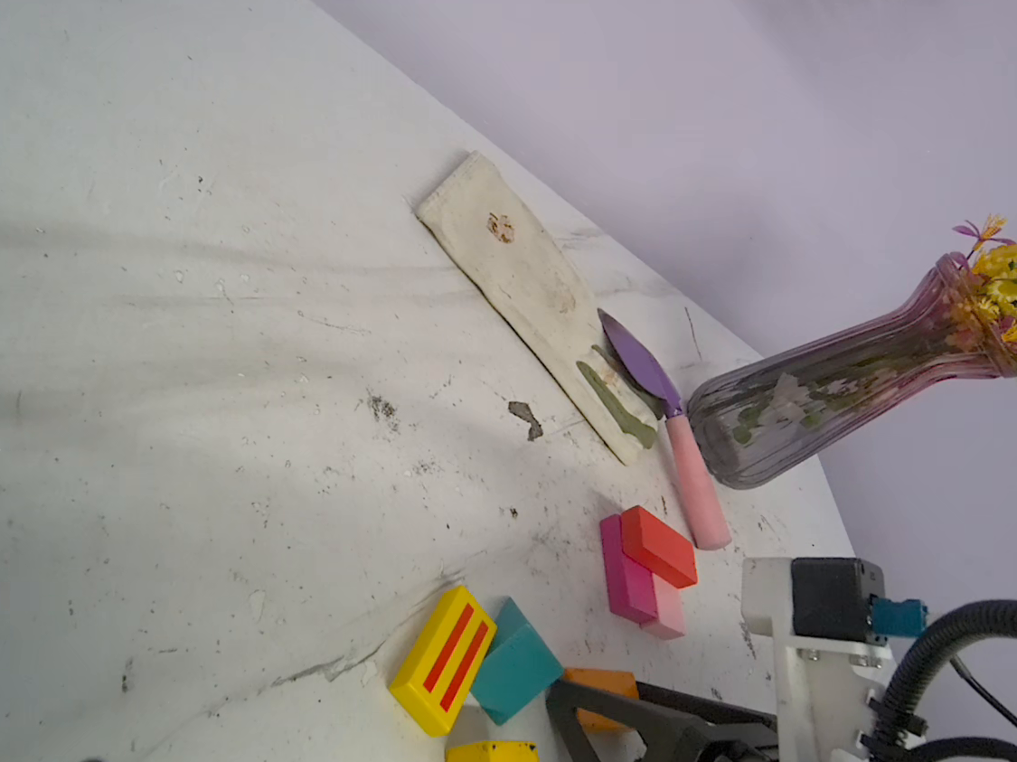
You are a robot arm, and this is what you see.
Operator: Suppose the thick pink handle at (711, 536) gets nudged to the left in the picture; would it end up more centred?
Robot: Yes
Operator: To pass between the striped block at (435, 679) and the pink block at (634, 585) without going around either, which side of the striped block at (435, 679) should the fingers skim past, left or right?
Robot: Right
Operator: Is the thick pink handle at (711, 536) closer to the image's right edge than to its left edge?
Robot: Yes
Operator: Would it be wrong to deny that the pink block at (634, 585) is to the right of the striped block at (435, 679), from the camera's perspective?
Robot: Yes
